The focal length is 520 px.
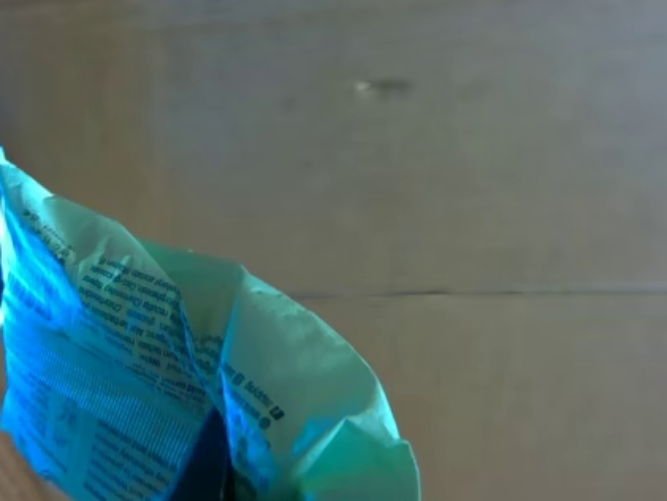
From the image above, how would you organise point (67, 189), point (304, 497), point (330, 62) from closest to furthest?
point (304, 497) → point (330, 62) → point (67, 189)

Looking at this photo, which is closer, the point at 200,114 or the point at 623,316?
the point at 200,114

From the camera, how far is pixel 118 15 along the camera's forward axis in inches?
8.14

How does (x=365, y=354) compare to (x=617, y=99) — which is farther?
(x=365, y=354)

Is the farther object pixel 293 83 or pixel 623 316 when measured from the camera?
pixel 623 316

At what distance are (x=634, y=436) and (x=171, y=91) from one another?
0.30 metres

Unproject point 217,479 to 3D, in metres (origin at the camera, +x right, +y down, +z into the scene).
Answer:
(-0.015, 0.030, 0.066)

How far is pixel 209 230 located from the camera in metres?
0.26

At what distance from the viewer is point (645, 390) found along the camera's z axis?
11.35 inches

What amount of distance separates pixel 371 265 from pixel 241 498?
193 millimetres

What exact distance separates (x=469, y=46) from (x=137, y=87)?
14.2 cm

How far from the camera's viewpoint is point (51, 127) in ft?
0.75

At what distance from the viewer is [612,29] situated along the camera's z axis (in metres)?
0.21

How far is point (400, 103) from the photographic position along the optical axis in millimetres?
224

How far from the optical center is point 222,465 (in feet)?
0.23

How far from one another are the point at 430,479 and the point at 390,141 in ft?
0.72

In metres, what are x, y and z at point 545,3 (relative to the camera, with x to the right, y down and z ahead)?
(0.079, -0.093, 0.205)

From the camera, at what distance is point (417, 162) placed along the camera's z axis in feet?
0.78

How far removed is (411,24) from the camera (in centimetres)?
20.9

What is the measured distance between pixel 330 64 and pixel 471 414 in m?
0.21

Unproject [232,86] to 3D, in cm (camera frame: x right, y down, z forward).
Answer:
(-4.5, -7.2, 22.1)

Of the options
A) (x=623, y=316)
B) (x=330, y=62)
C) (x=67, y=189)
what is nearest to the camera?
(x=330, y=62)

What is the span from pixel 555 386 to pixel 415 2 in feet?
0.68
